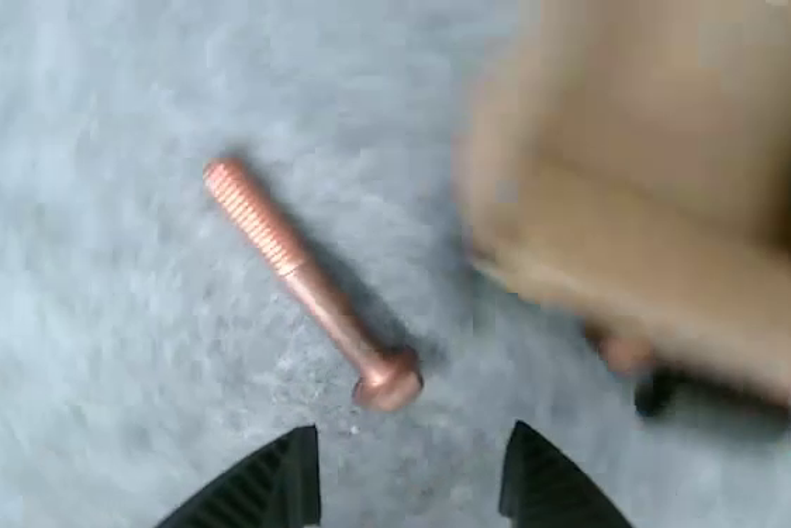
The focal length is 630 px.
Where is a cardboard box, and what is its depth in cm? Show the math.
Pixel: (642, 185)
Edge pixels: (459, 201), (790, 201)
Size in pixels = 790 - 459 = 331 px
Real size ≈ 7.4 cm
Distance = focal length * real size / size in pixels = 630 * 7.4 / 331 = 14.1 cm
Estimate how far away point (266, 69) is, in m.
0.137
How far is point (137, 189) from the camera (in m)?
0.152
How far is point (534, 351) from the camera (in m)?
0.169
